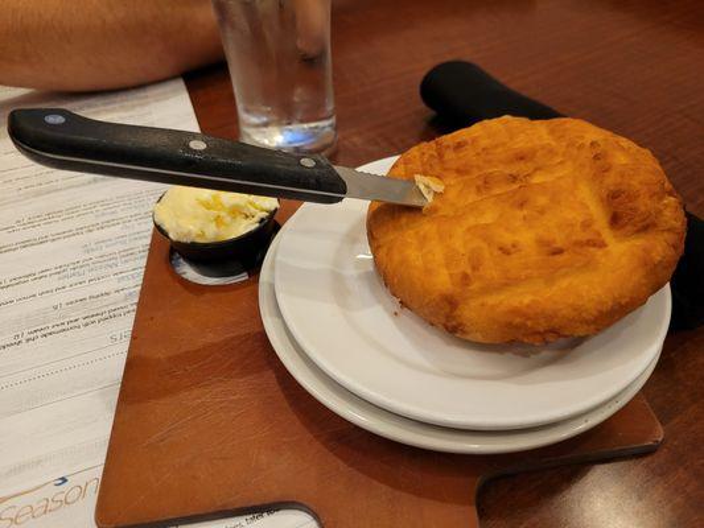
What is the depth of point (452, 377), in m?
0.224
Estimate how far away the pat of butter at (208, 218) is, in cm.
29.8
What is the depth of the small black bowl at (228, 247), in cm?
29.5
